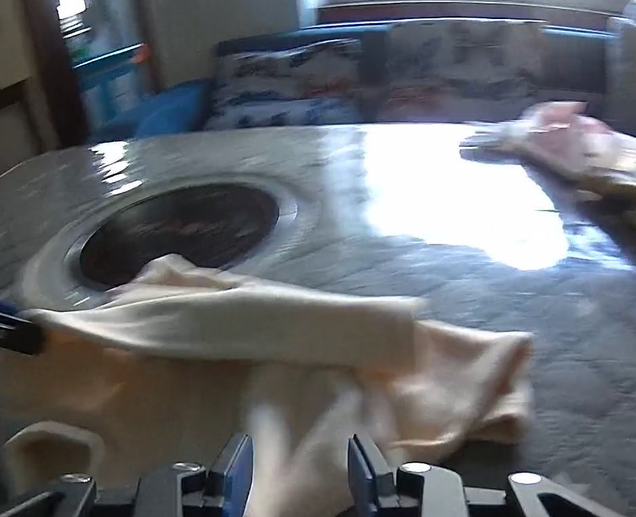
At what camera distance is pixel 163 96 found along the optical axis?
1921mm

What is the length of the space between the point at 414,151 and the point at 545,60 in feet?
4.906

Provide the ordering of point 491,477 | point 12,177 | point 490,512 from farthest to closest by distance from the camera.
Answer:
point 12,177, point 491,477, point 490,512

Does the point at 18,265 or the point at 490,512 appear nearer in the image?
the point at 490,512

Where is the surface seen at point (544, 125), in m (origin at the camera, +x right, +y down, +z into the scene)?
(0.268, -0.164, 0.544)

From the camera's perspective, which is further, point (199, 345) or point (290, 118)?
point (290, 118)

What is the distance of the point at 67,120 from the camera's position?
2.759 metres

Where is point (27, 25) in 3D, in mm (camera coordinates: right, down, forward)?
(-1656, -1424, 2359)

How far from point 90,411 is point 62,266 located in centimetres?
30.2

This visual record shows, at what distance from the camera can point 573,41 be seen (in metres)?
1.671

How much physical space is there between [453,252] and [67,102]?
3011 mm

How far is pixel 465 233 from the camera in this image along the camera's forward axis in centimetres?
42.3

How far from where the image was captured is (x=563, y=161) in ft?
1.638

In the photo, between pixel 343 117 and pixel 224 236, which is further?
pixel 343 117

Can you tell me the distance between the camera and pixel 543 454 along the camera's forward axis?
22.1cm

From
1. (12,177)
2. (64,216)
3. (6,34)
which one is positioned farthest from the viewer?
(6,34)

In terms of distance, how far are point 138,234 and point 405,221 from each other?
27.4cm

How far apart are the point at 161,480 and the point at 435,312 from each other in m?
0.271

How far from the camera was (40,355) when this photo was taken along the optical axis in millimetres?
235

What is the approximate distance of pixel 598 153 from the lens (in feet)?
1.570

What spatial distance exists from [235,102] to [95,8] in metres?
2.861

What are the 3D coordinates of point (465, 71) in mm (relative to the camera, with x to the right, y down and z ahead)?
(556, -719, 1765)

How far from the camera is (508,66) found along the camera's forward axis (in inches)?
67.74
